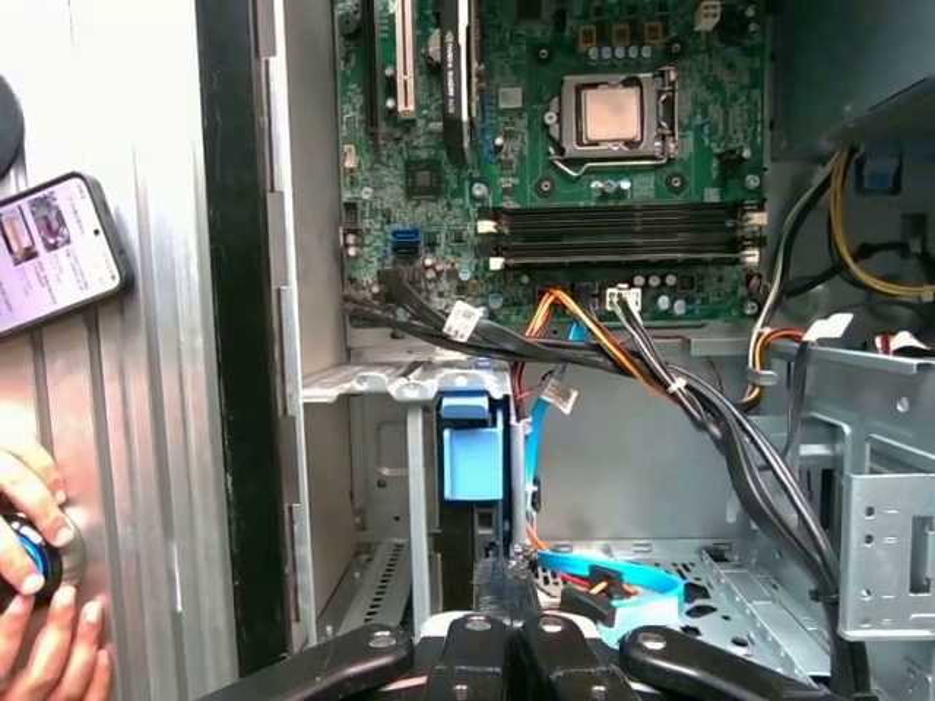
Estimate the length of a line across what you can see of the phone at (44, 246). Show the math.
Physical size ≈ 7.8 cm
Opposite edges: (23, 191), (69, 310)
Apparent size = √((69 - 23)² + (310 - 191)²) = 128 px
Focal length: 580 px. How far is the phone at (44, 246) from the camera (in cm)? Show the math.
Distance = focal length · physical size / apparent size = 580 · 7.8 / 128 = 35.3 cm
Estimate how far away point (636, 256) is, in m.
0.319
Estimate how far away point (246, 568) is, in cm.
19.8
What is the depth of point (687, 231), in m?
0.327
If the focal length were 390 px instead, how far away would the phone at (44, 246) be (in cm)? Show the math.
Distance = focal length · physical size / apparent size = 390 · 7.8 / 128 = 23.8 cm
